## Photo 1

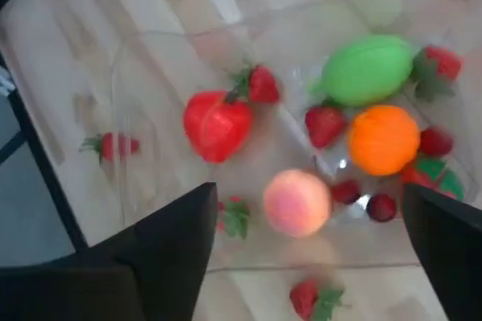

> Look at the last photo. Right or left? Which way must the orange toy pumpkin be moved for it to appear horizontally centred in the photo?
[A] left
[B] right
A
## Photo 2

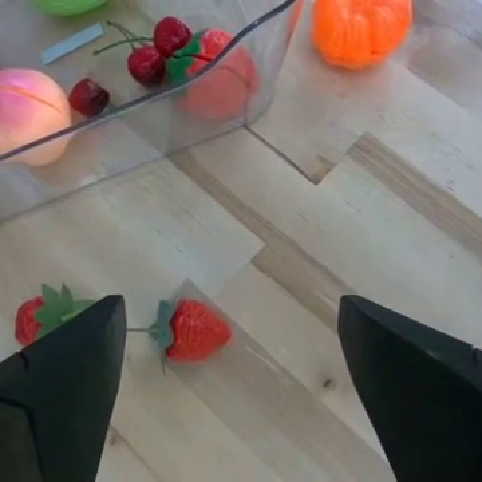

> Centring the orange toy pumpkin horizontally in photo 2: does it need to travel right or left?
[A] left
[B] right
A
